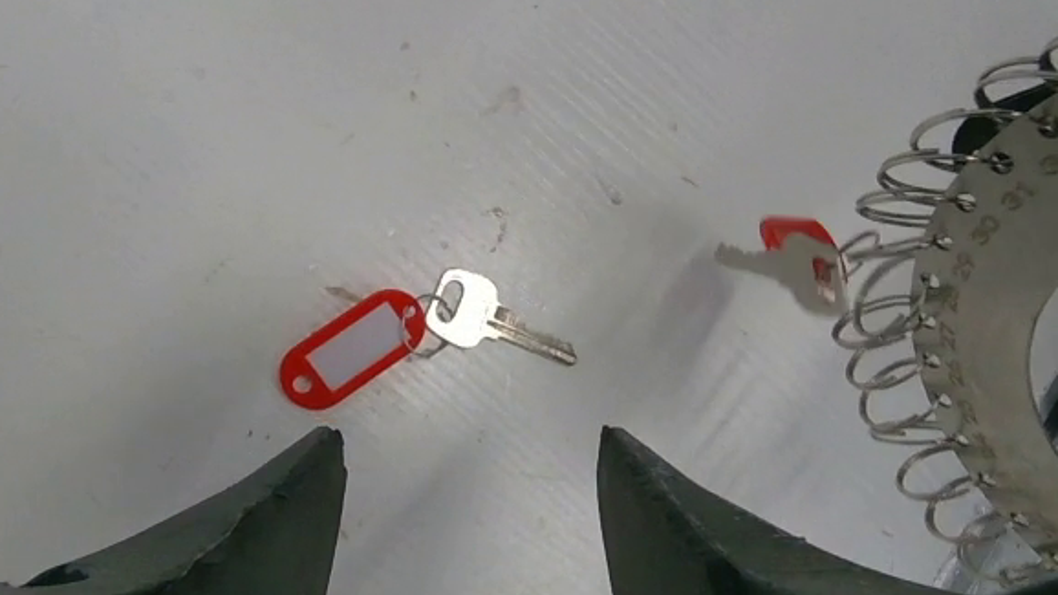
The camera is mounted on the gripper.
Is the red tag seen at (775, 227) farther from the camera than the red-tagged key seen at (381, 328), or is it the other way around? The red tag is farther.
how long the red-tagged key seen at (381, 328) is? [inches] My estimate is 1.9 inches.
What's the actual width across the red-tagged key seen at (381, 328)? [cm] Something like 2.2 centimetres.
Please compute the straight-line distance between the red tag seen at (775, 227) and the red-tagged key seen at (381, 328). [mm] ~149 millimetres
